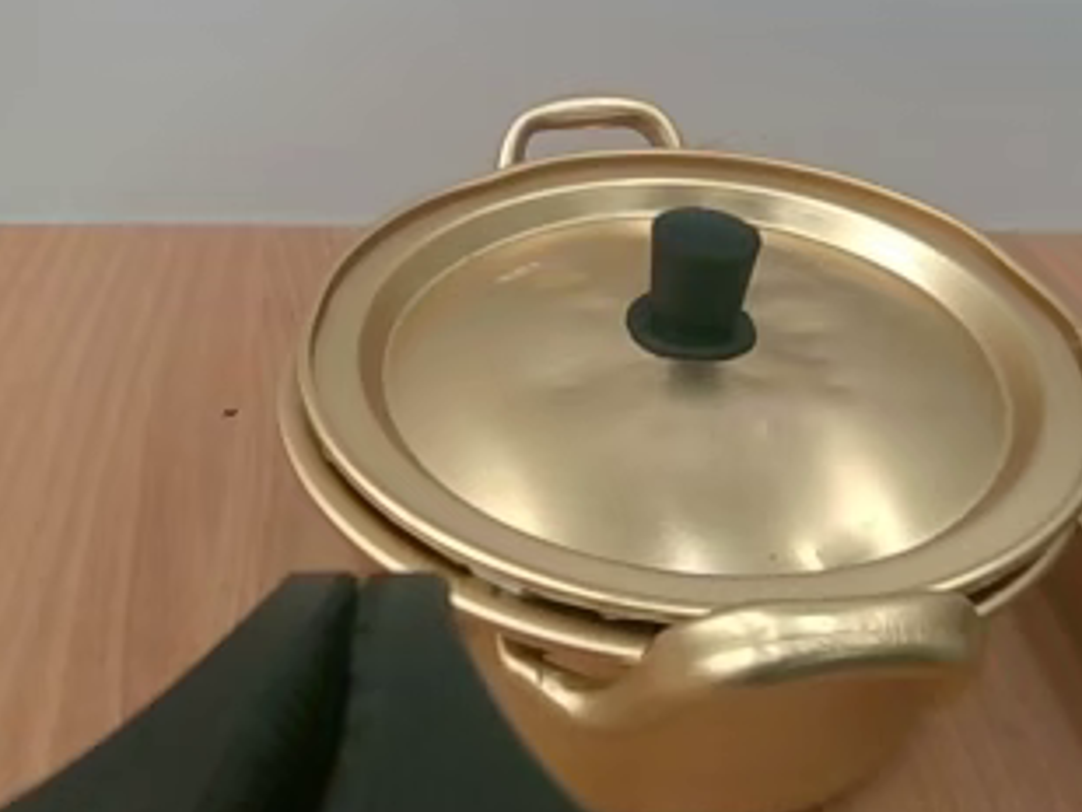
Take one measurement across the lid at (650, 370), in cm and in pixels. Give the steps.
Real size ≈ 16.3 cm
Edges: (345, 262), (1071, 521)
Apparent size = sqrt((1071 - 345)^2 + (521 - 262)^2) = 771 px
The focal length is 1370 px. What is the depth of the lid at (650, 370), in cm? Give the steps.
Distance = focal length * real size / apparent size = 1370 * 16.3 / 771 = 29.0 cm
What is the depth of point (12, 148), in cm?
46.9
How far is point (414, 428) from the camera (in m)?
0.27
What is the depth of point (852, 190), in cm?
34.5
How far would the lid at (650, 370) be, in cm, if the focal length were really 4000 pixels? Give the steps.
Distance = focal length * real size / apparent size = 4000 * 16.3 / 771 = 84.6 cm
